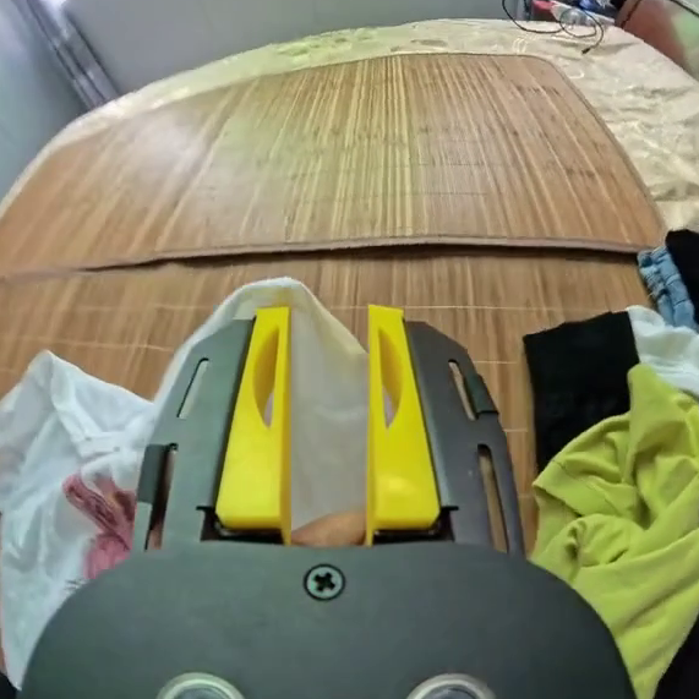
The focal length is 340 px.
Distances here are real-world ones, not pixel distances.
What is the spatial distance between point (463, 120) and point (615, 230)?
298 millimetres

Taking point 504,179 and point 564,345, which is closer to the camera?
point 564,345

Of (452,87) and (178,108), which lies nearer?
(452,87)

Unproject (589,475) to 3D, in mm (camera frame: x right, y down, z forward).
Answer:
(201, 108, 235)

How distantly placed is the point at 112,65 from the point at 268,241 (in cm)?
213.5

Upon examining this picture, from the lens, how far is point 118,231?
0.511 m

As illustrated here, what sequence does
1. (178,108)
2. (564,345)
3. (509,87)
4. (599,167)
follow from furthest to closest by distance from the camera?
(178,108) → (509,87) → (599,167) → (564,345)

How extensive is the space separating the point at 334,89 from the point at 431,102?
216mm

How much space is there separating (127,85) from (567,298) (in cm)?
241.4

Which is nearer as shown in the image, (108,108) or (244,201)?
(244,201)

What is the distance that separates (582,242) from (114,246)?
2.341ft

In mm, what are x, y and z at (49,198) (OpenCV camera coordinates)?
(-867, -420, 680)

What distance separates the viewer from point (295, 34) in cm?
118.1

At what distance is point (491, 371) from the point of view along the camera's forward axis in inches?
12.22

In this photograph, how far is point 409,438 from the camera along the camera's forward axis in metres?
0.075

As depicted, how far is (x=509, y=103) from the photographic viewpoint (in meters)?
0.472

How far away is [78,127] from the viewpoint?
929 millimetres

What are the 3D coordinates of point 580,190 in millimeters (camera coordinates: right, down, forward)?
(319, -209, 371)

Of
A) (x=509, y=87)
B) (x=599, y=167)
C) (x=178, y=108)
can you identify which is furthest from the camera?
(x=178, y=108)

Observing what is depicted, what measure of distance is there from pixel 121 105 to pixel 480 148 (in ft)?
4.236

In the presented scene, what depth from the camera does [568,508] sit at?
23.4cm

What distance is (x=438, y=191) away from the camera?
0.404m

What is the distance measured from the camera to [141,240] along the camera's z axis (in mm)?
481
